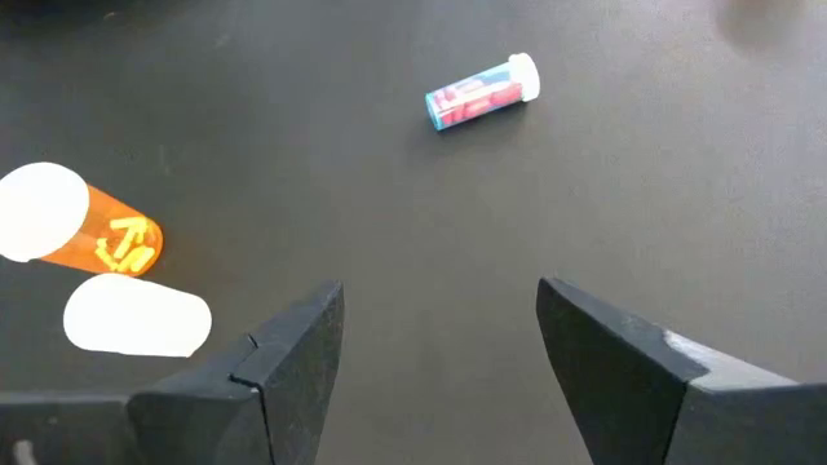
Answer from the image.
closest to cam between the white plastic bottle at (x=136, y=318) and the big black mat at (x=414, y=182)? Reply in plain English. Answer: The nearer to the camera, of the white plastic bottle at (x=136, y=318) and the big black mat at (x=414, y=182), is the white plastic bottle.
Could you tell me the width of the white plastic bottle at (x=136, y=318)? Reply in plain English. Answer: Side to side, the width of the white plastic bottle at (x=136, y=318) is about 0.034 metres.
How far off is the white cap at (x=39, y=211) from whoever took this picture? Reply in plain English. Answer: The white cap at (x=39, y=211) lies at roughly 0.189 metres from the camera.
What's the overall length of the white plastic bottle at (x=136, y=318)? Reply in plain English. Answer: Measured end to end, the white plastic bottle at (x=136, y=318) is approximately 0.067 metres.
